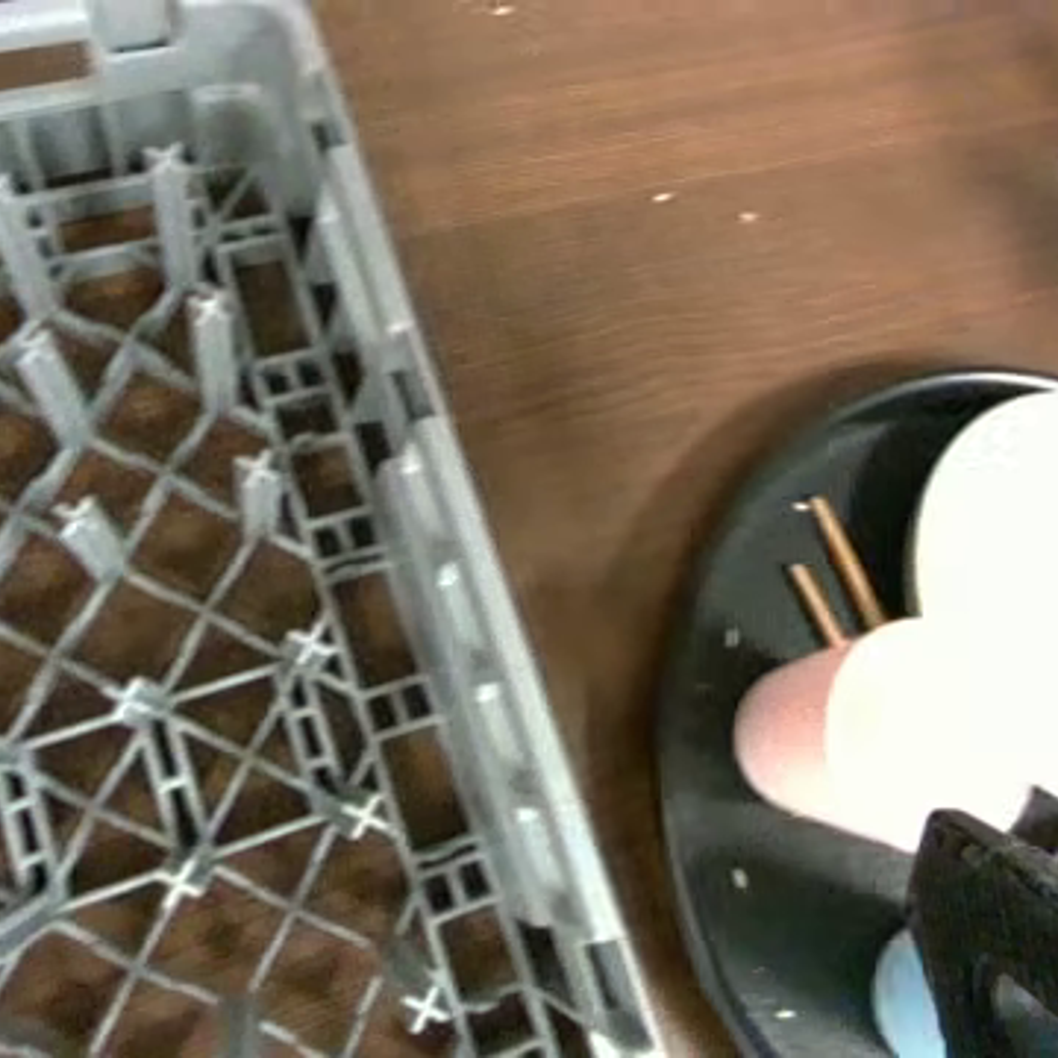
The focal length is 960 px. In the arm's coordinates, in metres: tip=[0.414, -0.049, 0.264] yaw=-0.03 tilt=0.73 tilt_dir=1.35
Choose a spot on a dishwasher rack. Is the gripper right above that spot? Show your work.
Dishwasher rack: at (401, 509)
Where the gripper would land: (326, 807)
Offset right in the picture: about 0.020 m
Offset up in the picture: about 0.101 m
Picture right, in the arm's axes = (cos(yaw), sin(yaw)) = (cos(-0.03), sin(-0.03)) = (1.000, -0.030)
Picture up, in the arm's axes = (-sin(yaw), cos(yaw)) = (0.030, 1.000)
Move = offset right * picture right + offset up * picture up = 0.020 * (1.000, -0.030) + 0.101 * (0.030, 1.000) = (0.023, 0.100) m
Goal = tip + move = (0.414, -0.049) + (0.023, 0.100) = (0.437, 0.051) m
Length of the move = sqrt(0.023^2 + 0.100^2) = 0.103 m
Lined up (within 0.02 m)? 0.103 >= 0.02, so no
